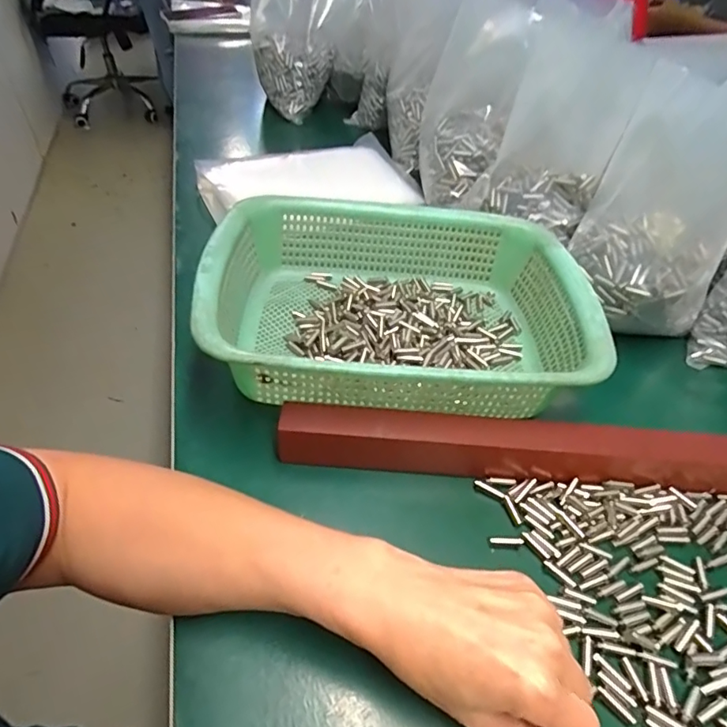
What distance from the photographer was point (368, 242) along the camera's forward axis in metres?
0.49

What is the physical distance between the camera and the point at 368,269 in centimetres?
50.8

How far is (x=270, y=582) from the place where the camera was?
249mm

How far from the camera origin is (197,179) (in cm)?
62.3

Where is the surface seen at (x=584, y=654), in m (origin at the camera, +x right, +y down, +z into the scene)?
(0.122, 0.160, 0.282)

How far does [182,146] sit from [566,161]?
50.1 centimetres

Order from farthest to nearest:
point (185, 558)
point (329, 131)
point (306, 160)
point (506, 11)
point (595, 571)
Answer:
1. point (329, 131)
2. point (306, 160)
3. point (506, 11)
4. point (595, 571)
5. point (185, 558)

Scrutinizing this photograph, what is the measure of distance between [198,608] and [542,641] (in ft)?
0.57

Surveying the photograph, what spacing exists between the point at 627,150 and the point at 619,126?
0.08 meters

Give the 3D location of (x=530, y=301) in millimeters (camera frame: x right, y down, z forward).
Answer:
(153, -57, 468)

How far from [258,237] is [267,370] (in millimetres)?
170

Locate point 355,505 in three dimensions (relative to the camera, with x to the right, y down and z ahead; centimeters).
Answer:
(-0.6, 9.9, 35.8)

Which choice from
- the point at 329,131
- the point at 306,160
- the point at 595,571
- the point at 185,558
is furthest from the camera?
the point at 329,131

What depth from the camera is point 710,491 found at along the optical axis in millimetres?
360

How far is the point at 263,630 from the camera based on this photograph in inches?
11.00

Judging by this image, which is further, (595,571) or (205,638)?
(595,571)

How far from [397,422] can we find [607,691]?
0.19 meters

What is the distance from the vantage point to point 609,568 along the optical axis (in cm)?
31.8

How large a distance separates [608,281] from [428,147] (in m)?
0.28

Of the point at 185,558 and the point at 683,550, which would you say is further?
the point at 683,550

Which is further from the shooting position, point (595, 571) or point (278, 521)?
point (595, 571)

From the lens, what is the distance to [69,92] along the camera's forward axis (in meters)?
2.26

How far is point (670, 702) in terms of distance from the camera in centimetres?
26.7
